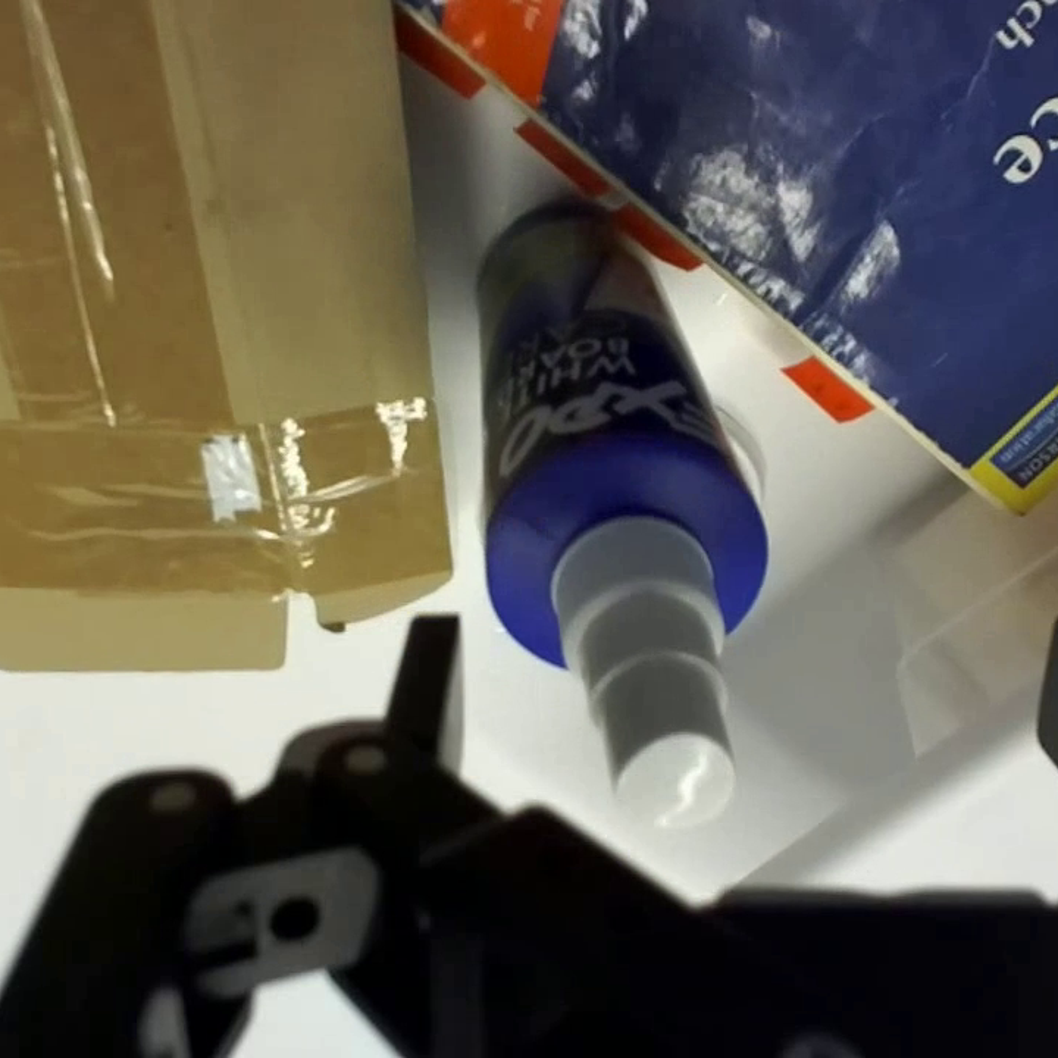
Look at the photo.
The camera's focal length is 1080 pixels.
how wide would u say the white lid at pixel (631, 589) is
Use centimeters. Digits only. 2.0
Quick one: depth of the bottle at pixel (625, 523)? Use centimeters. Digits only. 18.0
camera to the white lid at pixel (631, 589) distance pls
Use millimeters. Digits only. 171
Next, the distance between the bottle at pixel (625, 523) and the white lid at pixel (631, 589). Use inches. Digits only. 0.6
